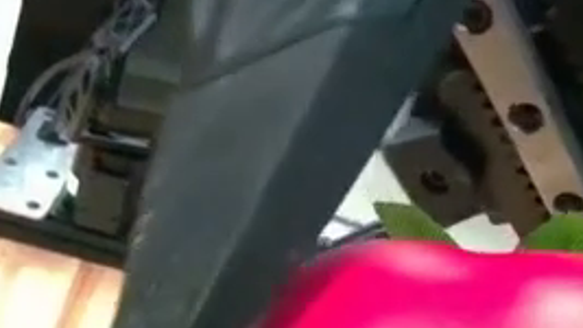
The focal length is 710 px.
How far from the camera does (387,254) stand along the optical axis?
72 millimetres

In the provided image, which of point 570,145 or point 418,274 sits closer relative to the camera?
point 418,274

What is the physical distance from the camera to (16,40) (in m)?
0.838

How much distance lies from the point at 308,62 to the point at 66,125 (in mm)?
466

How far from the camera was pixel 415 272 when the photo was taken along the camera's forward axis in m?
0.069

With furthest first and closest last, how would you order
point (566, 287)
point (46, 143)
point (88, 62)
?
point (46, 143) → point (88, 62) → point (566, 287)

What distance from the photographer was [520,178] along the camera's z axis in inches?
5.10

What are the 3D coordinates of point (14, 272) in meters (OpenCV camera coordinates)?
(-0.178, 0.071, 0.480)

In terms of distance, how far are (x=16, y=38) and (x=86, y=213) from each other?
1.305ft

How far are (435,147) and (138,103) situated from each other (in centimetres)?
35.4

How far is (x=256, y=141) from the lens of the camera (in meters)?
0.069

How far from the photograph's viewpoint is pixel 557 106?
0.118m

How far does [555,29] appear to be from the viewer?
114 millimetres

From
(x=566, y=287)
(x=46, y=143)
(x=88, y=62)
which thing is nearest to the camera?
(x=566, y=287)

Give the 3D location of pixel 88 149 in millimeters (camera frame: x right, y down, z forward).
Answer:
(-136, -9, 505)

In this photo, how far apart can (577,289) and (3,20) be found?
3645 millimetres

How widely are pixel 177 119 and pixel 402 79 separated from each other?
0.080 feet

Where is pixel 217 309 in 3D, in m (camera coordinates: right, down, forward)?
(-0.006, 0.013, 0.062)

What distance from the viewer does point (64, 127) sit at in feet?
1.690

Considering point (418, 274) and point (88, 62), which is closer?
point (418, 274)

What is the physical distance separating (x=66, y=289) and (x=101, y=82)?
13.8 cm

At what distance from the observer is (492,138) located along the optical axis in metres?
0.129

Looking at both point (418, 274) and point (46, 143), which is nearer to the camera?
point (418, 274)
